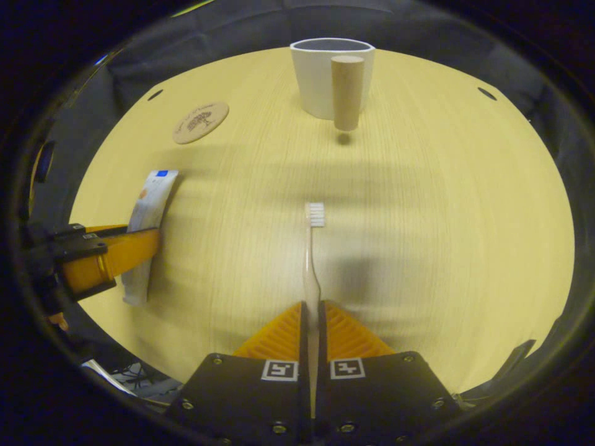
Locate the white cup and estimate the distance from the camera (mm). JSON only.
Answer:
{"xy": [323, 78], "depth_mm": 149}

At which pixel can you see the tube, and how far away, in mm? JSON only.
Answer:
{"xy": [147, 211], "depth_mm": 183}

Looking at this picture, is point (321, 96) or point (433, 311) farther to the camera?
point (321, 96)

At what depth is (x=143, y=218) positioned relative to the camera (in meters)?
0.179

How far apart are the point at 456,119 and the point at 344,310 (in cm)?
32.4

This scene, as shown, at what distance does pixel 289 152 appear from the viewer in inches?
7.98

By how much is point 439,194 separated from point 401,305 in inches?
5.10

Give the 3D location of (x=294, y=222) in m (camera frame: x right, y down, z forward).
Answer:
(-0.003, -0.001, 0.179)

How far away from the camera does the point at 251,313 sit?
161 millimetres

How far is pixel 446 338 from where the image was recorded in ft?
0.397

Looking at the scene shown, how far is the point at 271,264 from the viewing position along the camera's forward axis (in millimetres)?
172

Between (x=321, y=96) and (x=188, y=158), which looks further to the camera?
(x=188, y=158)

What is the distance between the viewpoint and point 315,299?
154 mm

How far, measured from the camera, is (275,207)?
0.187 m

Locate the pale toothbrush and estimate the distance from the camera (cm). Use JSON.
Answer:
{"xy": [311, 247], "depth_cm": 17.0}

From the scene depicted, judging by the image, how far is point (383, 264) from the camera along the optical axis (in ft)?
0.511

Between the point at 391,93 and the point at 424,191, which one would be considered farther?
the point at 391,93

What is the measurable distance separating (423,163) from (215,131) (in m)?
0.266

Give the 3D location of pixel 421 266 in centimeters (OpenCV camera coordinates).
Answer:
(11.0, 4.3, 14.9)

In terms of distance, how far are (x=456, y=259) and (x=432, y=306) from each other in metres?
0.057
